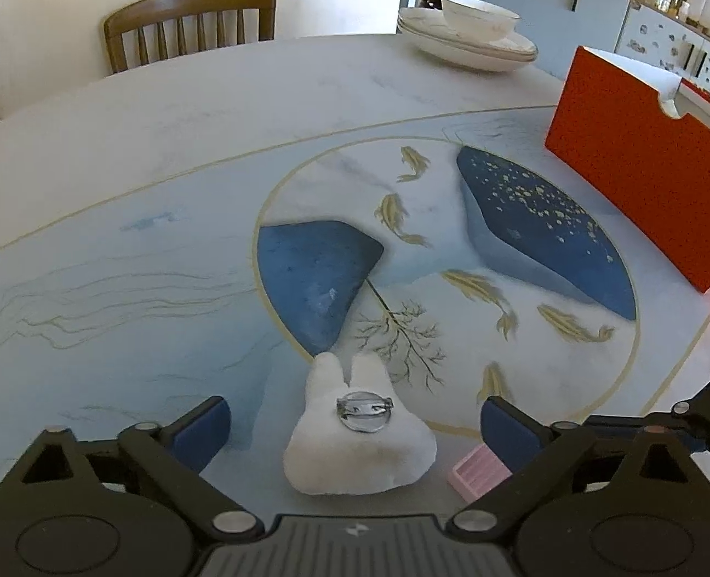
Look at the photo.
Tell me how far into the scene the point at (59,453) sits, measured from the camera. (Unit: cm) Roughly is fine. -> 7 cm.
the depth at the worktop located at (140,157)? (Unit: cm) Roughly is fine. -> 28 cm.
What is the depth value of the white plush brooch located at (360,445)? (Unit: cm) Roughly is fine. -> 13 cm.
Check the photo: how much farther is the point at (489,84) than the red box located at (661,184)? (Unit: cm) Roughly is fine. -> 20 cm.
